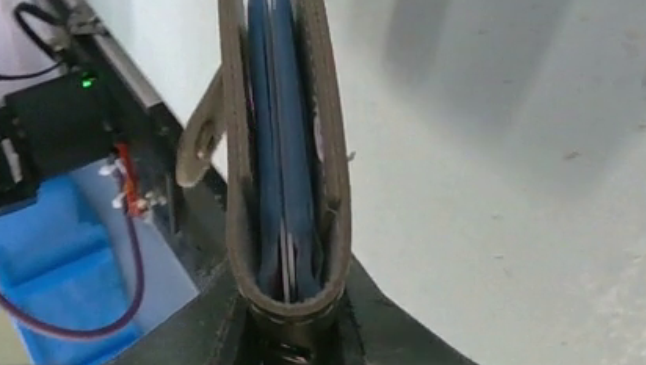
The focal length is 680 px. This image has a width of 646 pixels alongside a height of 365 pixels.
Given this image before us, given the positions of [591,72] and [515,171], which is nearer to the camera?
[591,72]

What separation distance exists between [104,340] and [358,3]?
0.607m

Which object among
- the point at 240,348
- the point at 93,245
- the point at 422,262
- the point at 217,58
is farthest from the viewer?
the point at 93,245

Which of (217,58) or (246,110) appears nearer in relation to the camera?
(246,110)

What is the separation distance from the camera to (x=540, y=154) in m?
0.162

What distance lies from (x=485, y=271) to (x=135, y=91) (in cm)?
27.2

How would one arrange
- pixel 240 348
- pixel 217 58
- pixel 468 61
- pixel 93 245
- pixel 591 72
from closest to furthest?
pixel 240 348 → pixel 591 72 → pixel 468 61 → pixel 217 58 → pixel 93 245

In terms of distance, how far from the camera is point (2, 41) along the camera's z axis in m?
0.727

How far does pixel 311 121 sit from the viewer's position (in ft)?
0.347

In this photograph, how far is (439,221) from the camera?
20.6cm

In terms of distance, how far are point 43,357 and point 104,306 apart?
0.258 ft

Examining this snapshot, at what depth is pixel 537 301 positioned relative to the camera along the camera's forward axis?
0.183 meters

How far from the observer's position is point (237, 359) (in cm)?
8.4

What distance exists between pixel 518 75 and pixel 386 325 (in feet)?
0.274

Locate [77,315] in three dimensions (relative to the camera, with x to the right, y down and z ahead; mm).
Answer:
(-256, 139, 693)

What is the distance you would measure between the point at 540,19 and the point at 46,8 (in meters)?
0.424

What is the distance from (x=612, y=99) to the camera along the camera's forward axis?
13.9 centimetres

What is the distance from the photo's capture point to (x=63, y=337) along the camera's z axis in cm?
64.4

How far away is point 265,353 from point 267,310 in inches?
0.61

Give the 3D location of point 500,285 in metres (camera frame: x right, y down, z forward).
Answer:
(0.050, 0.029, 0.193)

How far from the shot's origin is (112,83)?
1.383ft

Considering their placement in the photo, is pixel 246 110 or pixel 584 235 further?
pixel 584 235

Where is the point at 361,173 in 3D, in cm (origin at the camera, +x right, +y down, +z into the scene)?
(1.3, -0.3, 23.2)
